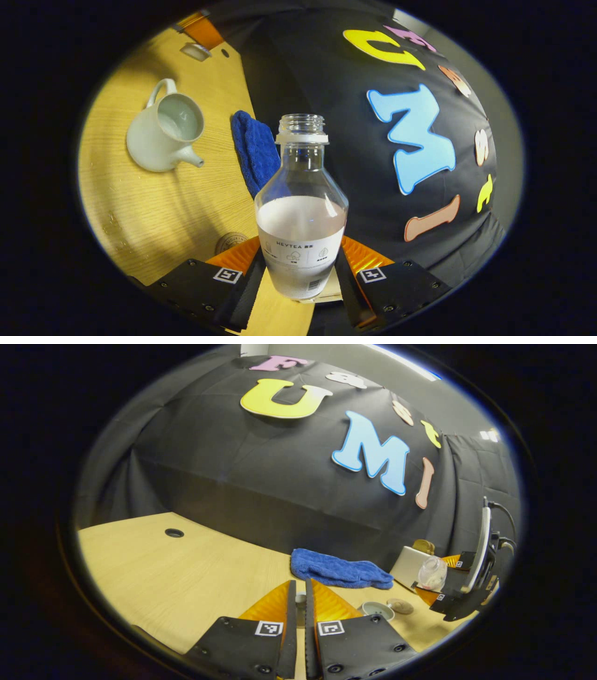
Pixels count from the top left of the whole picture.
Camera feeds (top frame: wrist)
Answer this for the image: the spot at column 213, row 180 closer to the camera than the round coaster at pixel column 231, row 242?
no
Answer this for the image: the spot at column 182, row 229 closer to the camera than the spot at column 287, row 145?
no
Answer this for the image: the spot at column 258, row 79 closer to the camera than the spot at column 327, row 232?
no
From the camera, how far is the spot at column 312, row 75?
0.342 metres, roughly.
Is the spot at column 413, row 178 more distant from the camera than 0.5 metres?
no
